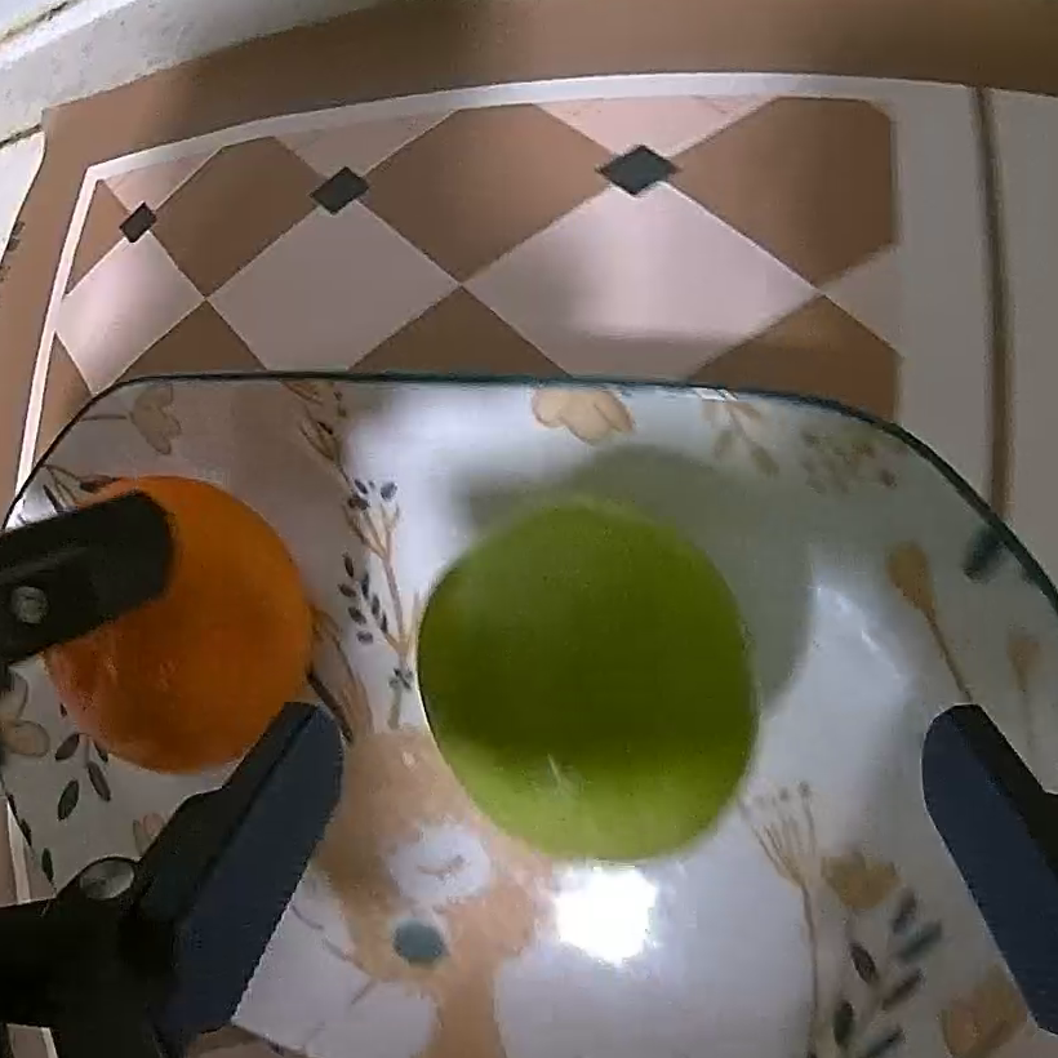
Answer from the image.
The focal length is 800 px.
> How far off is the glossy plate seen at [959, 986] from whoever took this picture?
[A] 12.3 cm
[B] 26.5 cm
[A]
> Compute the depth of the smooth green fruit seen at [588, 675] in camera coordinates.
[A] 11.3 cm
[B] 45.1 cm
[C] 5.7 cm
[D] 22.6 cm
[A]
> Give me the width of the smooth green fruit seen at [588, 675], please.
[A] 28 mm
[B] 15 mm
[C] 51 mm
[C]
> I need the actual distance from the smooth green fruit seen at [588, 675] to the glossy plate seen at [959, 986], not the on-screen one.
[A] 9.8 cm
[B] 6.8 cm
[A]
